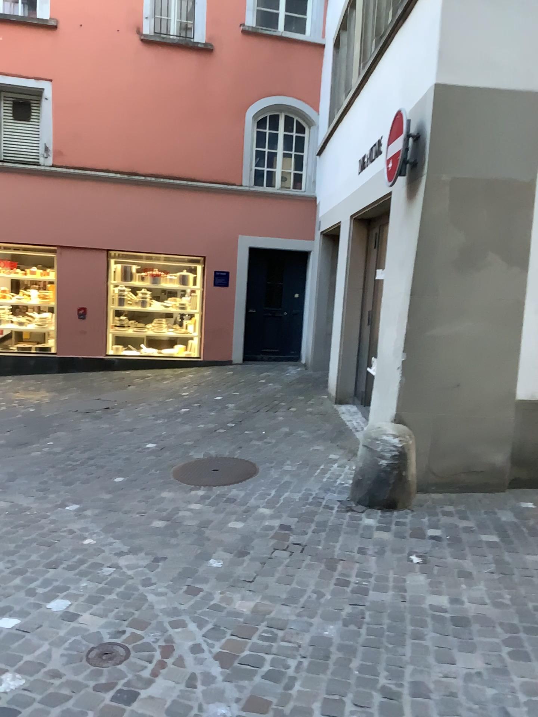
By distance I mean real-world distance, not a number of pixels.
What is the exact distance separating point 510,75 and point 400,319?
72.3 inches

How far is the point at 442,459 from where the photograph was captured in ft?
14.4

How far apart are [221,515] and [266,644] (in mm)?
1490

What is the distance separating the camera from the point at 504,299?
4312 millimetres

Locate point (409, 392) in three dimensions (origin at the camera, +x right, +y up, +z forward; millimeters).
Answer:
(1027, -302, 4352)

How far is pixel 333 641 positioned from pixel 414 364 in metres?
2.27

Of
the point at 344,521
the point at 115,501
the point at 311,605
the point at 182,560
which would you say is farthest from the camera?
the point at 115,501

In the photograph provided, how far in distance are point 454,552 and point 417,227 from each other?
86.8 inches

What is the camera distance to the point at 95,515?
12.9 ft

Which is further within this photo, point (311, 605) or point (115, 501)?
point (115, 501)

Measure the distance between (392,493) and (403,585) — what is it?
111 centimetres

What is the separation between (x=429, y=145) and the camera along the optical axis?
4230 millimetres

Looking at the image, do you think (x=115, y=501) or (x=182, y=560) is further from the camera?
(x=115, y=501)

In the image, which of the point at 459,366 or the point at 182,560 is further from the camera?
the point at 459,366

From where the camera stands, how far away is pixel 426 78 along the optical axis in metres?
4.27

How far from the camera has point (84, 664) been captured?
2.33 m

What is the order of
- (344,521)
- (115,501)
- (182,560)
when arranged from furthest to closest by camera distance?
(115,501) > (344,521) > (182,560)

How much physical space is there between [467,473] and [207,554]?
6.93ft

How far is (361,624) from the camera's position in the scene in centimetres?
268

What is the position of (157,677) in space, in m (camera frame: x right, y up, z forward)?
(-0.42, -1.25, 2.28)

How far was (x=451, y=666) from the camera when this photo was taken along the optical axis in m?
2.38

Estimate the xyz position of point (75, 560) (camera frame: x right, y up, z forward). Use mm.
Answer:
(-1046, -1140, 3256)

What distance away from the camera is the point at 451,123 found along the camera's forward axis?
165 inches
